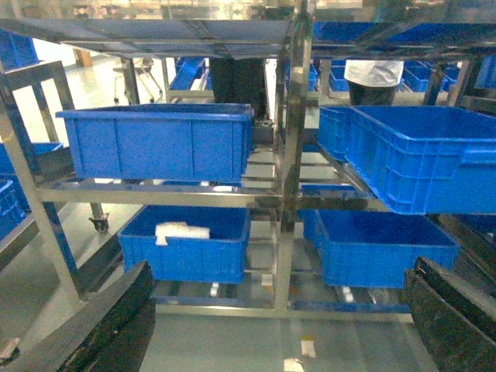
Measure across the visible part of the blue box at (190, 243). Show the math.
Real size ~ 42.1 cm
Endpoints: (119, 240), (246, 246)
Size in the image = sqrt((246 - 119)**2 + (246 - 240)**2) = 127 px
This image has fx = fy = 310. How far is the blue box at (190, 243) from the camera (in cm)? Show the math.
Distance from the camera = focal length * real size / size in the image = 310 * 42.1 / 127 = 102.8 cm
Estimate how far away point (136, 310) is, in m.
0.091
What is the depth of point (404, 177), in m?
0.634
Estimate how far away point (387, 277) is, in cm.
105.7
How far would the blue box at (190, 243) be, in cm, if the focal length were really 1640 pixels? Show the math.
Distance from the camera = focal length * real size / size in the image = 1640 * 42.1 / 127 = 543.7 cm
